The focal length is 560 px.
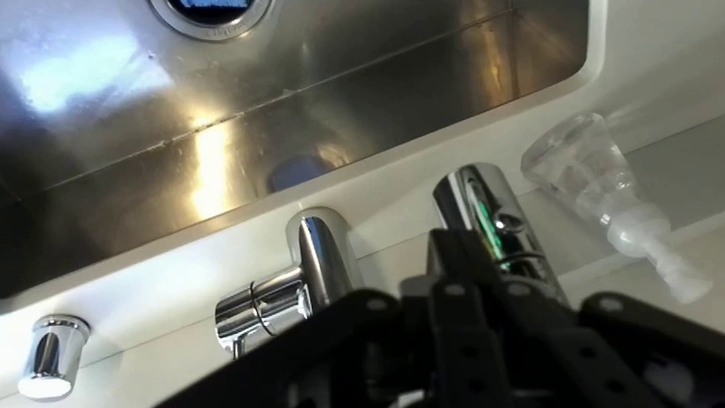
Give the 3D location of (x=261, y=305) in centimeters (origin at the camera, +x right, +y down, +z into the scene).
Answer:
(-8.0, 8.0, 43.9)

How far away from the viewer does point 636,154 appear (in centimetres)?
55.5

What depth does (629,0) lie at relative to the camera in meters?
0.437

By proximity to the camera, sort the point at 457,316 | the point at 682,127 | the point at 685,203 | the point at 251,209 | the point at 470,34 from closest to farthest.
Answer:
the point at 457,316
the point at 251,209
the point at 685,203
the point at 682,127
the point at 470,34

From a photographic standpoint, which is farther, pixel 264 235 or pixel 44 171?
pixel 44 171

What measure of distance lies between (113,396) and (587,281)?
439 mm

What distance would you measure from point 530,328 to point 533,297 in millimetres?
16

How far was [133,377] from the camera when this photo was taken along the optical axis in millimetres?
515

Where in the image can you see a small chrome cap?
(55,356)

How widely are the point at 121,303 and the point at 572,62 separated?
0.460 metres

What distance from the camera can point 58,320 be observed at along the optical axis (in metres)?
0.480

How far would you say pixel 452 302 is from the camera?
122 millimetres

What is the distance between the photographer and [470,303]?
12.2 cm

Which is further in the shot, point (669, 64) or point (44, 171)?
point (44, 171)

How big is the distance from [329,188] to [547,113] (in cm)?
20.1

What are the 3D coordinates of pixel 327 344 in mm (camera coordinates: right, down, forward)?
(-7, 27, 105)

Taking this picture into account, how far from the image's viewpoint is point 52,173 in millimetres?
582

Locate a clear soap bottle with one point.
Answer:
(609, 188)

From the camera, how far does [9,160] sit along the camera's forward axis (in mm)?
559
